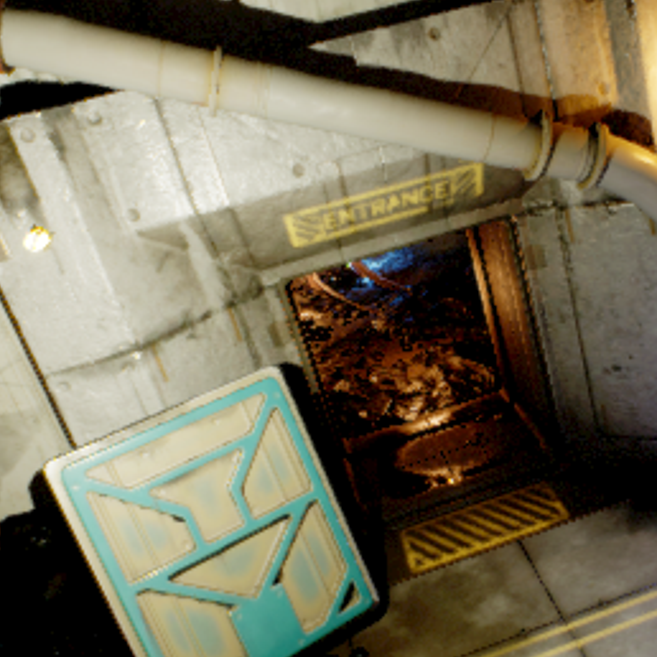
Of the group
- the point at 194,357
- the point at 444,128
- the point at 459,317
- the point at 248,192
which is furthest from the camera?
the point at 459,317

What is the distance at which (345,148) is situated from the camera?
5.65 m

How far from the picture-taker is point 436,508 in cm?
721

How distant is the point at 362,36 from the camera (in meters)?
5.45

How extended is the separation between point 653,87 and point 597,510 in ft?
11.1

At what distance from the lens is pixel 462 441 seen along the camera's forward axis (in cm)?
820

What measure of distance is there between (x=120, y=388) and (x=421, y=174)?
100 inches

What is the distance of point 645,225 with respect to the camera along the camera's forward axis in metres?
5.91

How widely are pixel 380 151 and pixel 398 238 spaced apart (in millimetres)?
912

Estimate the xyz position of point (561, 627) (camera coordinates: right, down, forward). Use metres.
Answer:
(1.63, 2.09, 5.43)

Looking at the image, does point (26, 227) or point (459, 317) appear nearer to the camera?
point (26, 227)

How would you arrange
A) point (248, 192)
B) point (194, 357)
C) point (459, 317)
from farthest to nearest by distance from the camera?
point (459, 317)
point (194, 357)
point (248, 192)

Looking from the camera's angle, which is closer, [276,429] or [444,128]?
[444,128]

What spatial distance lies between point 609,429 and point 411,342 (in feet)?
14.4

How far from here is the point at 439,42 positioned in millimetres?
5485

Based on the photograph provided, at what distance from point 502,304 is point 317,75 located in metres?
3.43

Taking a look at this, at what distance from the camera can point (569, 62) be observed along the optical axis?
219 inches

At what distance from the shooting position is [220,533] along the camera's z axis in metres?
5.78

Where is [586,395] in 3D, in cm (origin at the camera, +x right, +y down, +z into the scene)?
(225, 58, 677)

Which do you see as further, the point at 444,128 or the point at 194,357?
the point at 194,357

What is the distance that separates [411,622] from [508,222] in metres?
3.23

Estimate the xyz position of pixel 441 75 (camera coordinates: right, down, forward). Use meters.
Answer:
(0.79, -1.71, 5.54)

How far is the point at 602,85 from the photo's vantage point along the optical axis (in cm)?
563
